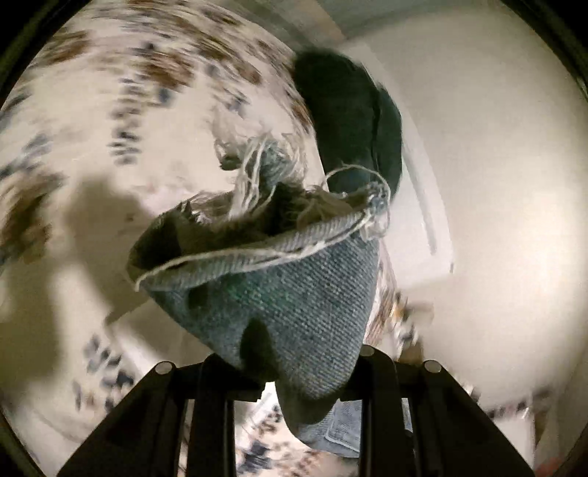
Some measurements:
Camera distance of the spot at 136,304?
26.5 cm
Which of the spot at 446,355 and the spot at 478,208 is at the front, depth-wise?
The spot at 478,208
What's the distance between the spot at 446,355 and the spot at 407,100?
218.3 cm
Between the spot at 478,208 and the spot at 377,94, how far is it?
104.4 cm
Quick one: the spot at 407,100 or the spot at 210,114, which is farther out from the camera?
The spot at 407,100
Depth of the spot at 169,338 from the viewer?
29.3 cm
